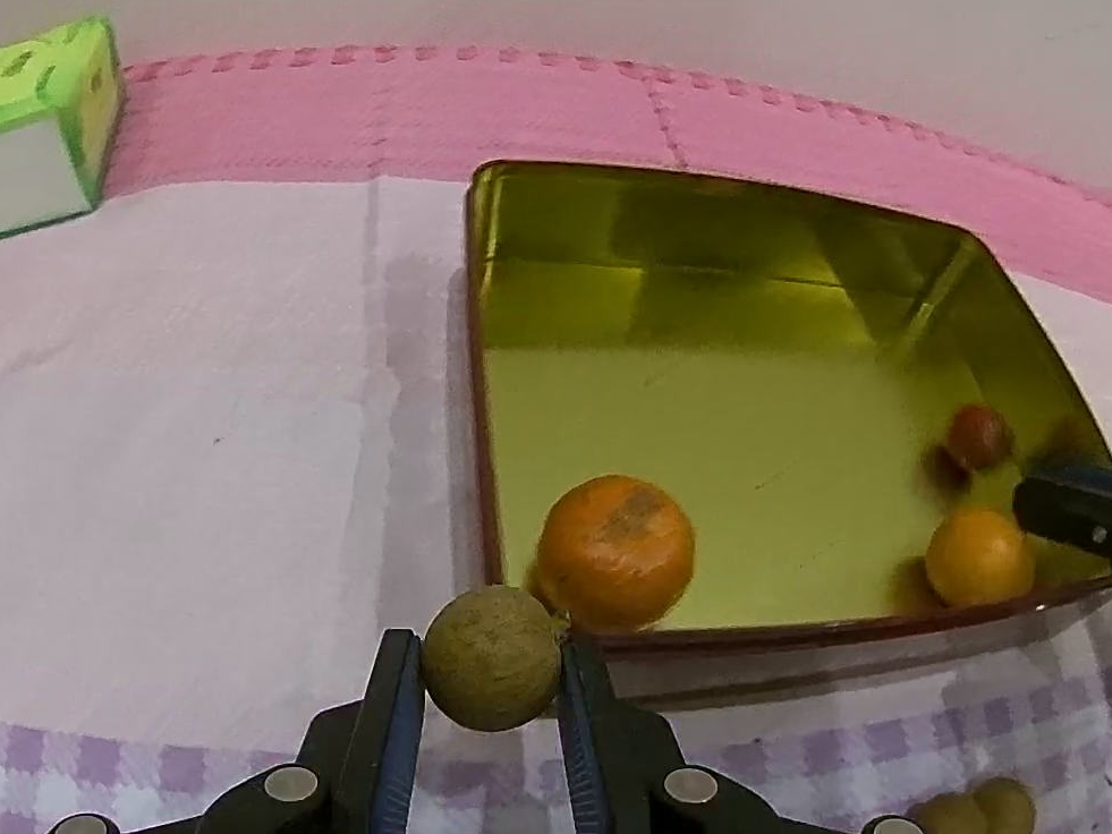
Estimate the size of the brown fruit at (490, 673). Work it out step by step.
Actual size ≈ 2.4 cm
Edges: (490, 586), (490, 730)
Size in pixels = 730 − 586 = 144 px
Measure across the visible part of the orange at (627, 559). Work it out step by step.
Actual size ≈ 4.0 cm
Edges: (542, 531), (689, 580)
Size in pixels = √((689 − 542)² + (580 − 531)²) = 155 px
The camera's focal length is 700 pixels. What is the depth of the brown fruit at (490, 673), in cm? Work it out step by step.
Distance = focal length × actual size ÷ size in pixels = 700 × 2.4 ÷ 144 = 11.7 cm
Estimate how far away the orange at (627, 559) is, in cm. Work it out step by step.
Distance = focal length × actual size ÷ size in pixels = 700 × 4.0 ÷ 155 = 18.1 cm
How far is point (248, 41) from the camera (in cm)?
36.5
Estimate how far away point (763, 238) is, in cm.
26.1
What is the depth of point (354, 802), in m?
0.075
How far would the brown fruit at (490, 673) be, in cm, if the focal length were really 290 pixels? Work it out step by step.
Distance = focal length × actual size ÷ size in pixels = 290 × 2.4 ÷ 144 = 4.8 cm
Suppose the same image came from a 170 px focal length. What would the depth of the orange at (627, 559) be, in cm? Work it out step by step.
Distance = focal length × actual size ÷ size in pixels = 170 × 4.0 ÷ 155 = 4.4 cm
